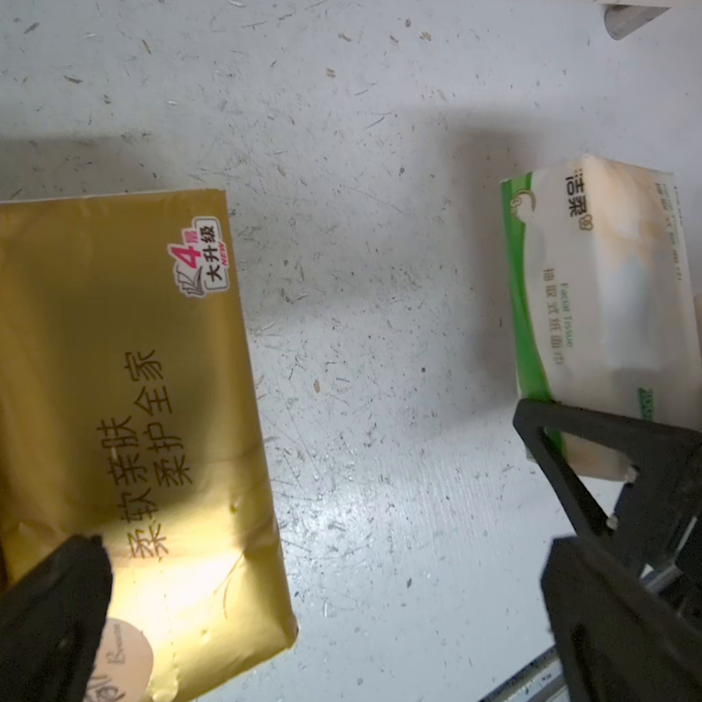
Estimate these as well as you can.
in gripper-cam coordinates, is the gold tissue box near 97,285 an up move or a down move? Answer: up
Looking at the gripper, is the gold tissue box near 97,285 off to its left or its right? Answer: left
